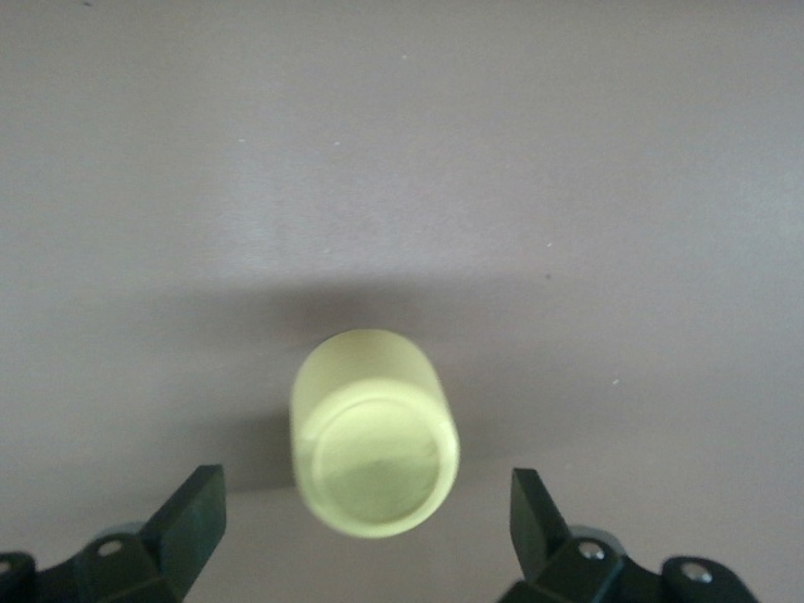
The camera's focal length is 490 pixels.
**How much higher or lower than the tool line is the yellow cup @ x=372, y=426, as seen by the wrist camera? Reply in plain English.**
The gripper's vertical error to the yellow cup @ x=372, y=426, expressed in its own frame, is 1.8 cm up.

